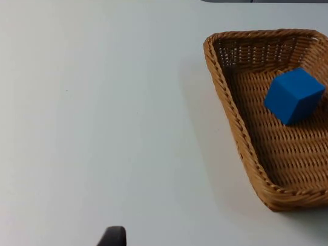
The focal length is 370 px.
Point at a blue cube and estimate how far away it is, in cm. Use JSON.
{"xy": [293, 95], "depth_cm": 48.8}
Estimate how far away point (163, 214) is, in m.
0.440
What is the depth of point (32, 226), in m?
0.425
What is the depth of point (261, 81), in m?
0.582
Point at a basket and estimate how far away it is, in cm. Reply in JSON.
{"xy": [238, 132], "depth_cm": 44.7}
